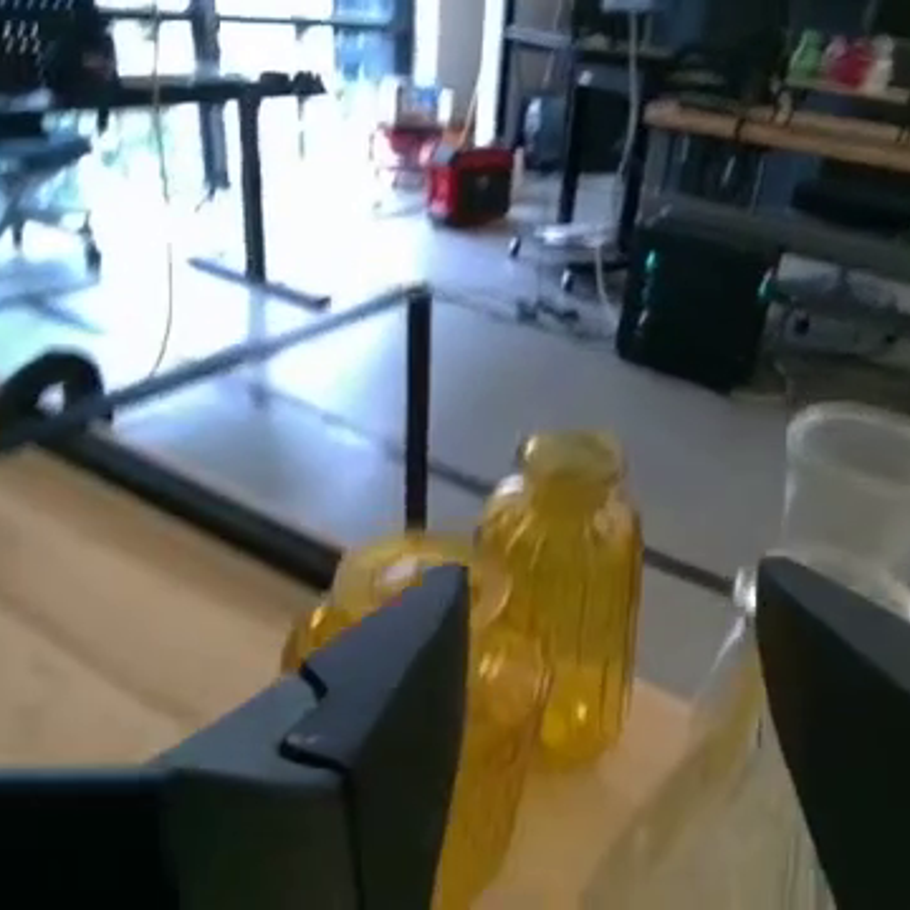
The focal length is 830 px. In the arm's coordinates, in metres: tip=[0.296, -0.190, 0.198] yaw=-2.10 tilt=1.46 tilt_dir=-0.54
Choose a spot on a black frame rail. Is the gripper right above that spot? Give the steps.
Black frame rail: at (274, 542)
Where the gripper would land: below the image
Offset right in the image: about -0.138 m
Offset up in the image: about 0.279 m
Image right, in the arm's axes = (cos(yaw), sin(yaw)) = (cos(-2.10), sin(-2.10)) = (-0.505, -0.863)
Image up, in the arm's axes = (-sin(yaw), cos(yaw)) = (0.863, -0.505)
Move = offset right * image right + offset up * image up = -0.138 * (-0.505, -0.863) + 0.279 * (0.863, -0.505) = (0.310, -0.022) m
Goal = tip + move = (0.296, -0.190) + (0.310, -0.022) = (0.606, -0.212) m
Distance to move = sqrt(0.310^2 + (-0.022)^2) = 0.311 m
Lined up (within 0.02 m)? 0.311 >= 0.02, so no
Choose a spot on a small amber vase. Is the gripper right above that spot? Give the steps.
Small amber vase: at (559, 529)
Where the gripper would land: below the image
Offset right in the image: about 0.000 m
Offset up in the image: about 0.124 m
Image right, in the arm's axes = (cos(yaw), sin(yaw)) = (cos(-2.10), sin(-2.10)) = (-0.505, -0.863)
Image up, in the arm's axes = (-sin(yaw), cos(yaw)) = (0.863, -0.505)
Move = offset right * image right + offset up * image up = 0.000 * (-0.505, -0.863) + 0.124 * (0.863, -0.505) = (0.107, -0.063) m
Goal = tip + move = (0.296, -0.190) + (0.107, -0.063) = (0.403, -0.253) m
Distance to move = sqrt(0.107^2 + (-0.063)^2) = 0.124 m
Lined up (within 0.02 m)? 0.124 >= 0.02, so no
